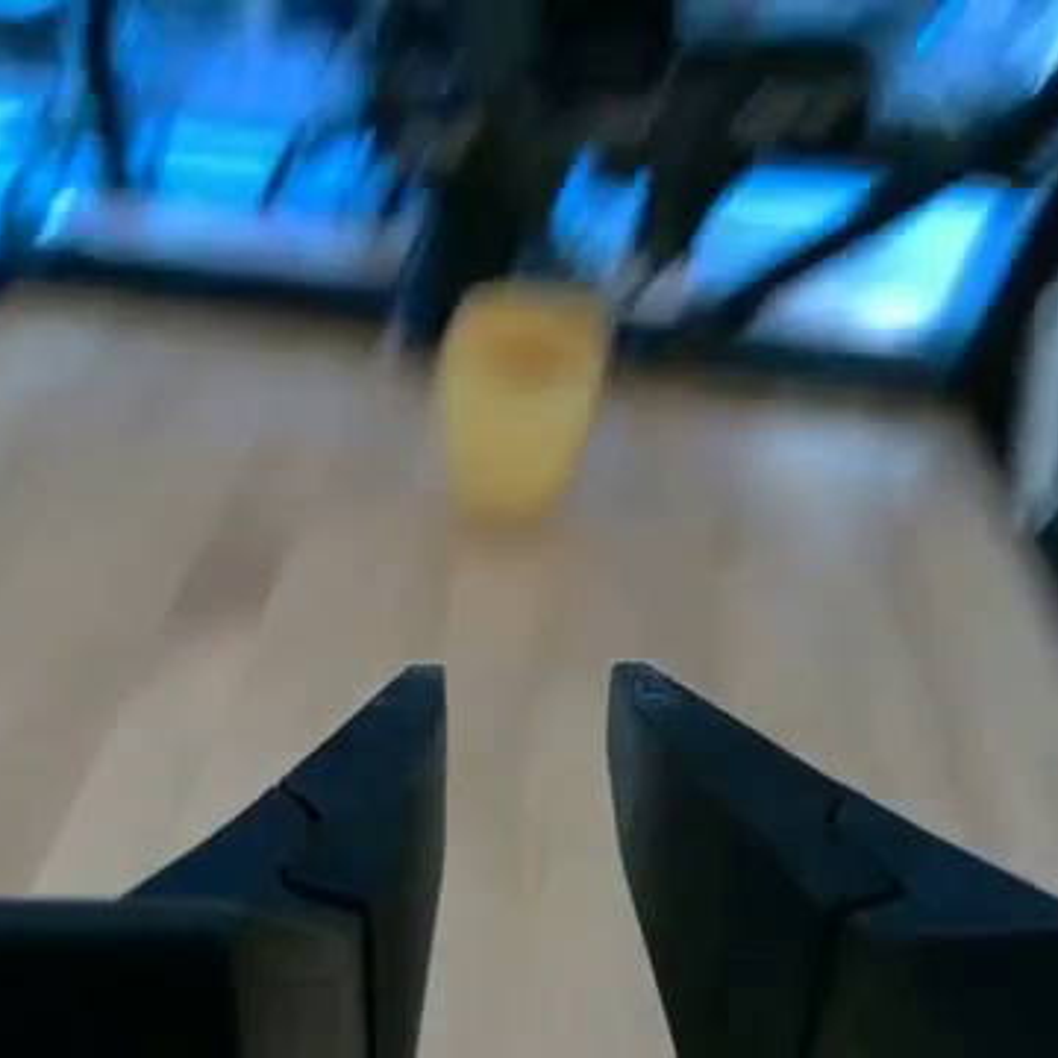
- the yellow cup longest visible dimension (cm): 13.7
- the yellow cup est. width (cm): 8.6
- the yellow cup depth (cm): 50.4
